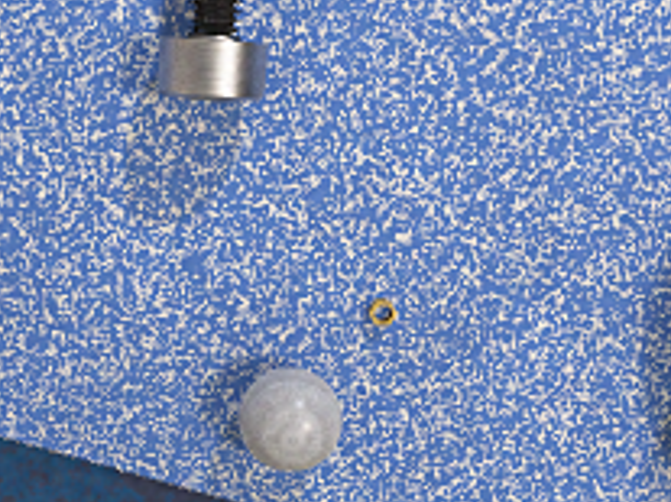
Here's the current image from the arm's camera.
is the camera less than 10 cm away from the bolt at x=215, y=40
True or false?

false

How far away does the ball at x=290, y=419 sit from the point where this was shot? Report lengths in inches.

Estimated at 13.1 in.

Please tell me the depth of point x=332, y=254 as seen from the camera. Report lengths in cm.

Around 36.0 cm.

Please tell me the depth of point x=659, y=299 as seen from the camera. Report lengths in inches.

About 14.9 in.

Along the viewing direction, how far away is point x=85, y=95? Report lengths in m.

0.336 m.

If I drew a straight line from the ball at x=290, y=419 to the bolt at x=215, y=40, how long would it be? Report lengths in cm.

It comes to 13.6 cm.

